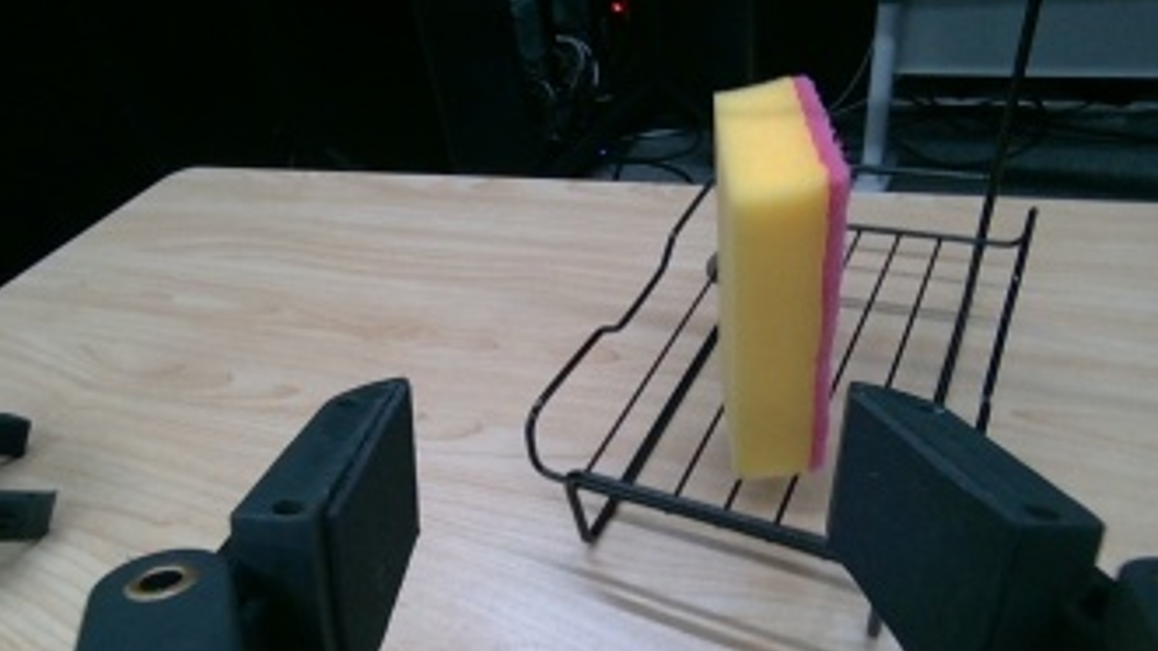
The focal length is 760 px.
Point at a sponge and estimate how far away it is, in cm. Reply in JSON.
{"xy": [781, 166], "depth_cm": 19.7}
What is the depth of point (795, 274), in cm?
20.4
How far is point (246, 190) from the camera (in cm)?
63.0
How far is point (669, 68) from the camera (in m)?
1.901
